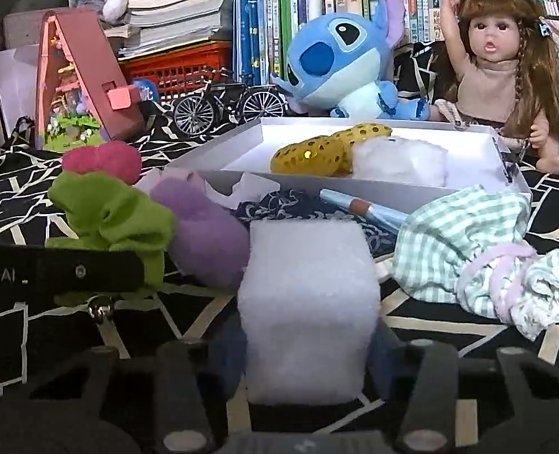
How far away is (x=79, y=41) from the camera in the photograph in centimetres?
56.3

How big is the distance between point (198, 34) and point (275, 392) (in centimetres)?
60.1

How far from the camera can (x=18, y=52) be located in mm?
629

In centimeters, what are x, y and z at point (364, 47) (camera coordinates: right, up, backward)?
(10.2, 22.1, -46.6)

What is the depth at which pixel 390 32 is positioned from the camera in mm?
488

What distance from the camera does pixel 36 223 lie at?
0.350 m

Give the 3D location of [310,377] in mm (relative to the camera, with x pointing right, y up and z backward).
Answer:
(9, -47, -123)

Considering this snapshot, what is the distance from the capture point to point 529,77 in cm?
39.7

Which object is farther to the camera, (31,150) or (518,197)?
(31,150)

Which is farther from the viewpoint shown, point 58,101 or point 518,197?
point 58,101

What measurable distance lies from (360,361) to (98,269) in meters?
0.105

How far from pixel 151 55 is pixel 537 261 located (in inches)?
25.93

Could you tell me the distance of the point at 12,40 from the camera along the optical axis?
616 millimetres

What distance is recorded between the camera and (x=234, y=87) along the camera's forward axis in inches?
24.14

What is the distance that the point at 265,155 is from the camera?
484 mm

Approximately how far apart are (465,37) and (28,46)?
762mm

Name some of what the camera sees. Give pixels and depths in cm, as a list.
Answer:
- dark patterned cloth (290,206): 26.2 cm
- white foam block (309,292): 11.5 cm

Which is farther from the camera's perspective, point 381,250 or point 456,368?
point 381,250
